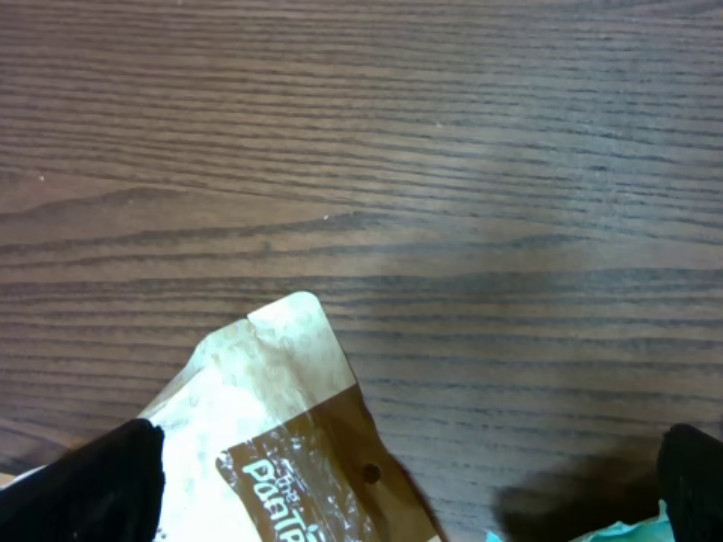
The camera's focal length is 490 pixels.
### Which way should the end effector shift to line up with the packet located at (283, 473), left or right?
Left.

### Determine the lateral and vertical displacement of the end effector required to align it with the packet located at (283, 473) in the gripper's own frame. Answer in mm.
54 mm to the left, 76 mm down.

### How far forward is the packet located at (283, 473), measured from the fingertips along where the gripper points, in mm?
Roughly 63 mm.

